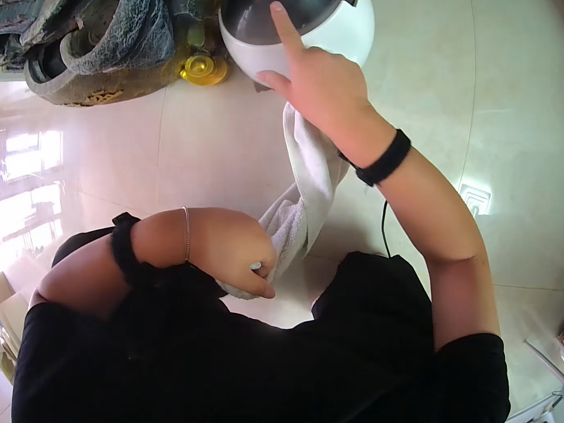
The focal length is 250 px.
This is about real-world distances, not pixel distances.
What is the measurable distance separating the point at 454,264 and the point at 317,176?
0.732 feet

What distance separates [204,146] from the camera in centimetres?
61.3

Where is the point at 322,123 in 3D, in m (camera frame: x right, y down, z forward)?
(0.042, -0.090, 0.243)

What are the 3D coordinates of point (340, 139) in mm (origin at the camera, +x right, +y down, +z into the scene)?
(59, -72, 242)

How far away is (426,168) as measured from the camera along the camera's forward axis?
23.5cm

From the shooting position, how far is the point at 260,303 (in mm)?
680

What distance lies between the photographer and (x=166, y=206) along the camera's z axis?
0.694m

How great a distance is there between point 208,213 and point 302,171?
7.89 inches

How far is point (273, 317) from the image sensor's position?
2.260ft

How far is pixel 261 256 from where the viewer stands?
24.3 cm

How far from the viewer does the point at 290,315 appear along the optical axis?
696 mm

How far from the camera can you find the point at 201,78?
1.621 feet

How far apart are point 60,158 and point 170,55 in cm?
481.7

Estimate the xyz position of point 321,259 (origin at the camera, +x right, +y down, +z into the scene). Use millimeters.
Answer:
(103, 127, 647)

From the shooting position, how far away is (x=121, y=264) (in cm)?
19.2
